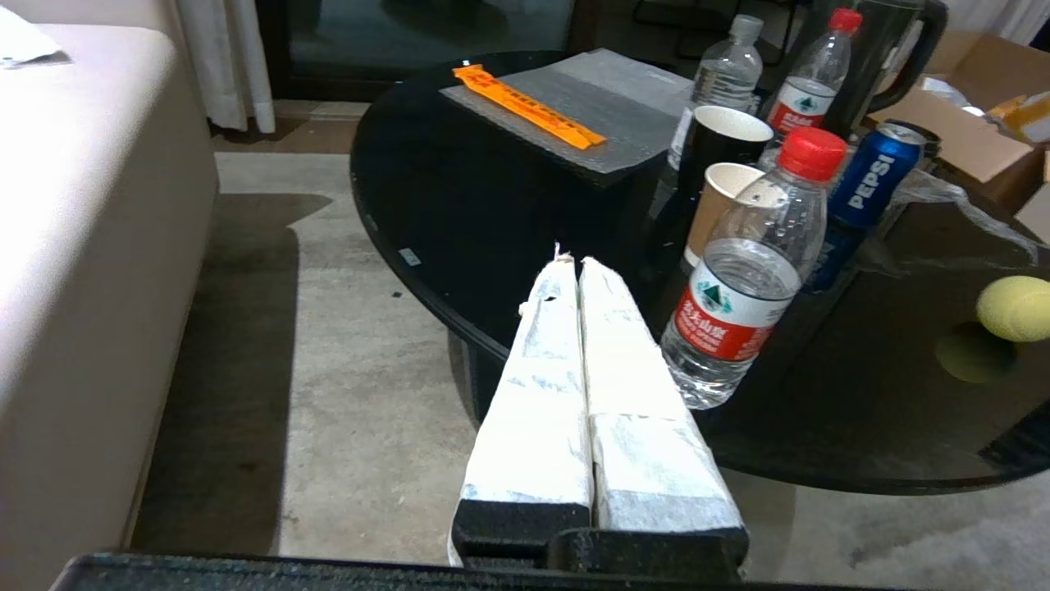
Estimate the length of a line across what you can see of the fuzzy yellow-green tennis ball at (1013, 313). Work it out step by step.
Real size ≈ 6.3 cm
Edges: (1013, 277), (1013, 341)
Apparent size = 341 - 277 = 64 px
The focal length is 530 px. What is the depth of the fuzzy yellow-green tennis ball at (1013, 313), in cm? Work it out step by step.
Distance = focal length * real size / apparent size = 530 * 6.3 / 64 = 52.2 cm
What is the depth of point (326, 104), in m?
1.68
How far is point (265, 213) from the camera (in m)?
1.22
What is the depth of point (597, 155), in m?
0.71
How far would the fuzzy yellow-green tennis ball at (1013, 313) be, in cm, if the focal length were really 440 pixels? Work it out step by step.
Distance = focal length * real size / apparent size = 440 * 6.3 / 64 = 43.3 cm
